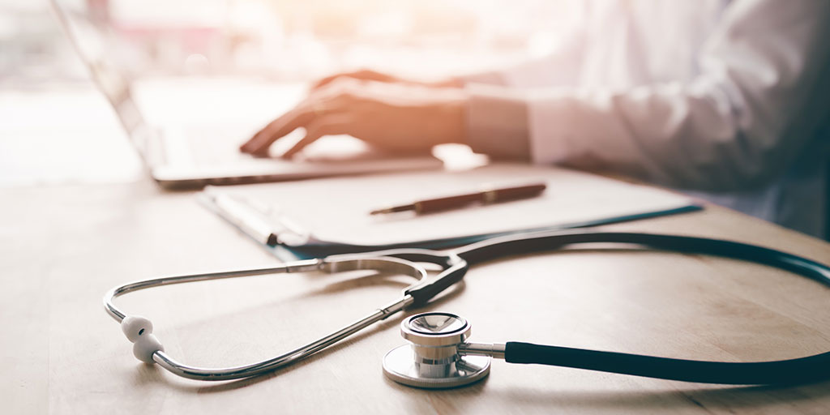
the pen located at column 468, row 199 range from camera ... 61 cm
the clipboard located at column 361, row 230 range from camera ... 55 cm
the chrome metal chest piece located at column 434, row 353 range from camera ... 40 cm
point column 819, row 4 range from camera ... 76 cm
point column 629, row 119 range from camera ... 77 cm
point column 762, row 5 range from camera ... 78 cm
